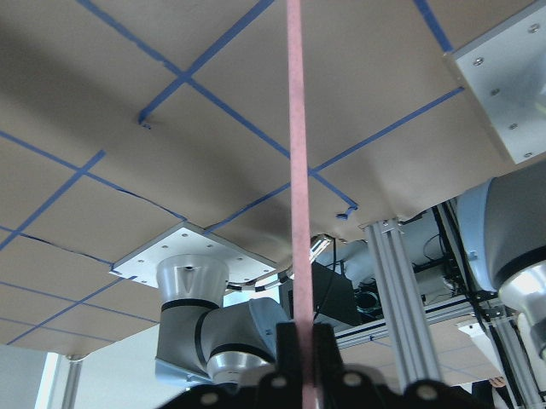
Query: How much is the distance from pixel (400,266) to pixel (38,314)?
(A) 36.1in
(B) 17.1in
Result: (A)
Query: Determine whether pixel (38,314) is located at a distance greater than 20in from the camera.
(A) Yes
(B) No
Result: (A)
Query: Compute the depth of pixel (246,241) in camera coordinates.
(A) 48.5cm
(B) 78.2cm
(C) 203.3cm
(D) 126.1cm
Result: (B)
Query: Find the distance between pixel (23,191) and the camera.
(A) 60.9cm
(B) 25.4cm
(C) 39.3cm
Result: (A)
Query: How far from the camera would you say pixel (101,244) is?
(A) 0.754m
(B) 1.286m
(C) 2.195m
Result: (A)
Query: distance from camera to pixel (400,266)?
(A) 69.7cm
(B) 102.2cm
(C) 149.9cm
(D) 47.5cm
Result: (A)
